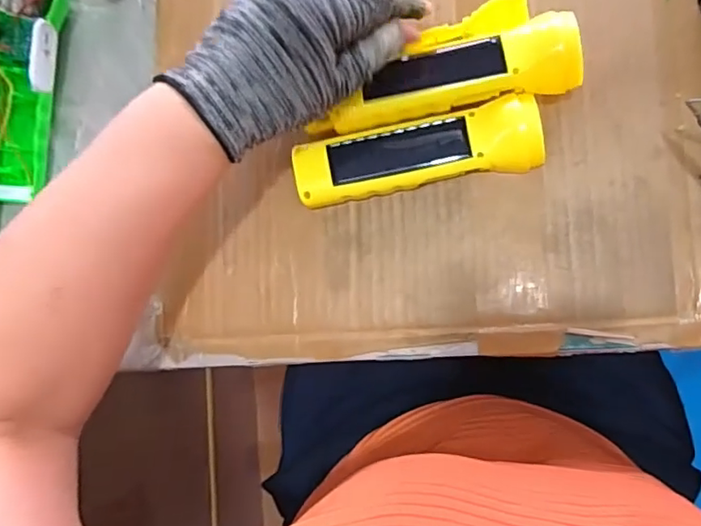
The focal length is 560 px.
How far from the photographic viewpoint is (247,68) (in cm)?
32.2

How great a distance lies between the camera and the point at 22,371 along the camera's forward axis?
0.318 m

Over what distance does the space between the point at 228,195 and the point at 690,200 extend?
313 mm

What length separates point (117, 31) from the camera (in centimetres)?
46.2

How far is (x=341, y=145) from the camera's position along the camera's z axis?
0.380m

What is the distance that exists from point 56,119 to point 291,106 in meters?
0.224

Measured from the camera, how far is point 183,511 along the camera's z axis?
2.417ft

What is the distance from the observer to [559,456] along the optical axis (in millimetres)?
360

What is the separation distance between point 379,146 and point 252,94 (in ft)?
0.289

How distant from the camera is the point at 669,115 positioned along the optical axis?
13.46 inches

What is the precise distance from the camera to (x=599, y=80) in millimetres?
361

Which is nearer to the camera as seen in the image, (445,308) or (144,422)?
(445,308)

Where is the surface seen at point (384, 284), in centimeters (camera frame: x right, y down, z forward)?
(2.7, 1.5, 37.8)

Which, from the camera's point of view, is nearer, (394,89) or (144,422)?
(394,89)

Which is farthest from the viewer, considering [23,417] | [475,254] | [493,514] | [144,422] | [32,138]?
[144,422]

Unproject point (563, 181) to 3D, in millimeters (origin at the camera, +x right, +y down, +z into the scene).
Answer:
(144, -54, 355)

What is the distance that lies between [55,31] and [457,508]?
0.424m

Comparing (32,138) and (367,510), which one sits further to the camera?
(32,138)

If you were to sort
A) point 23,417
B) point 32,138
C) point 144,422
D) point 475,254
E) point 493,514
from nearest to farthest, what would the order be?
point 493,514
point 23,417
point 475,254
point 32,138
point 144,422

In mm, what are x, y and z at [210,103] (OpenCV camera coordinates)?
(-70, -83, 323)

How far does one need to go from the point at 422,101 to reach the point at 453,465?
229 millimetres

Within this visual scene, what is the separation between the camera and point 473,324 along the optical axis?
358 mm

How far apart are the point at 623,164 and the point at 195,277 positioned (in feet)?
0.983
